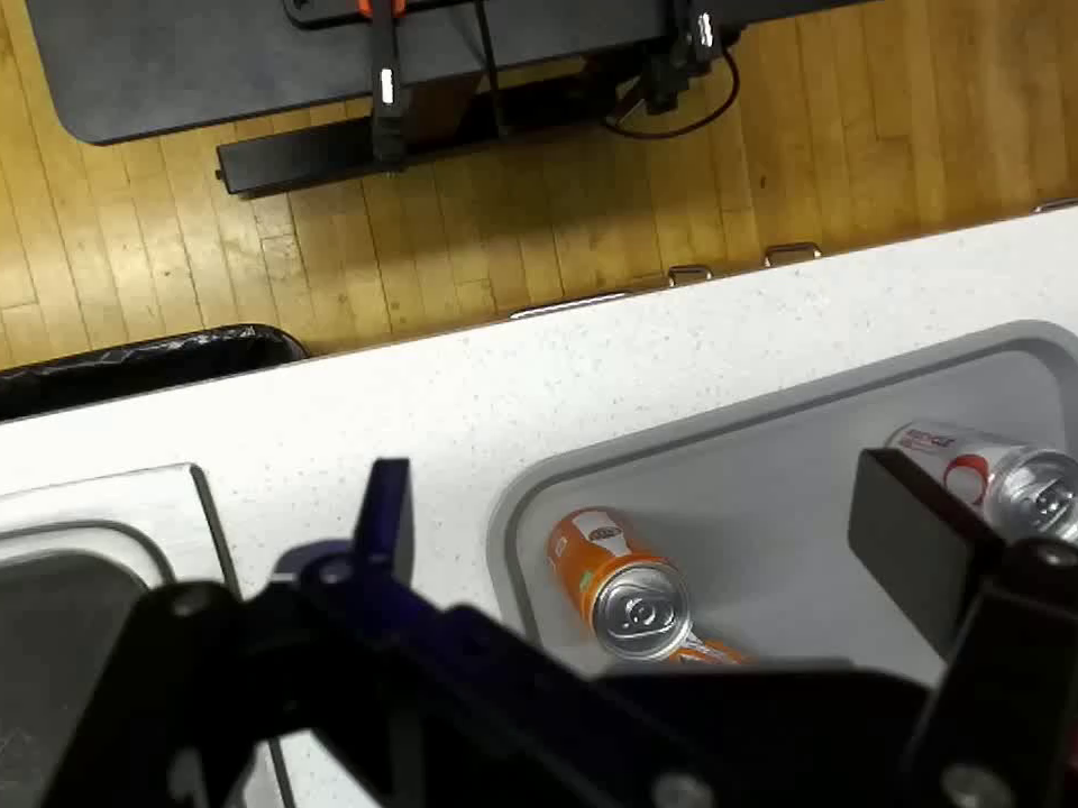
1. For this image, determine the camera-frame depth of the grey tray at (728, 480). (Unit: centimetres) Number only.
52.1
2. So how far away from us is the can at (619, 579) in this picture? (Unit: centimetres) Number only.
40.9
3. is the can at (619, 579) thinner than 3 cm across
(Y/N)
N
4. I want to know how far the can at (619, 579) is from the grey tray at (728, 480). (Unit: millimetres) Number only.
147
